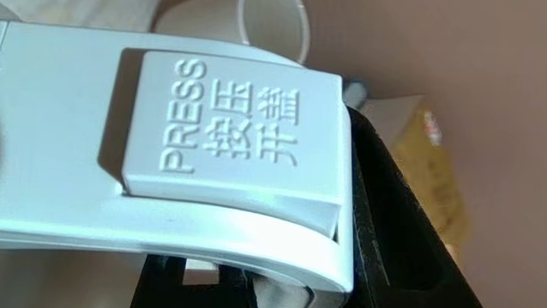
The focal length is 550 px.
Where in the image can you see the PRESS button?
(231, 127)

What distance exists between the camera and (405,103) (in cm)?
45.0

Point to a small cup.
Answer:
[249, 10]

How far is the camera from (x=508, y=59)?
42.1 cm

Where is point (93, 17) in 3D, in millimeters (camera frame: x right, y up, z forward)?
(-128, 97, 383)

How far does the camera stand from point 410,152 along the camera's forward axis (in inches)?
16.15

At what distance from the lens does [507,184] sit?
0.522 metres

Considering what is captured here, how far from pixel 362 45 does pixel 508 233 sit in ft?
0.865

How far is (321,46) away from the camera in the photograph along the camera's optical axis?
1.593 feet

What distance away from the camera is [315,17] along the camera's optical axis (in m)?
0.463

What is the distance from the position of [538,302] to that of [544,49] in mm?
361

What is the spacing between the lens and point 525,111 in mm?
451

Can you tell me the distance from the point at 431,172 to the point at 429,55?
0.309 feet

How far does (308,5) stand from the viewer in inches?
17.98

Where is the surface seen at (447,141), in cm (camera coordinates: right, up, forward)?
(15.8, 1.2, 51.2)
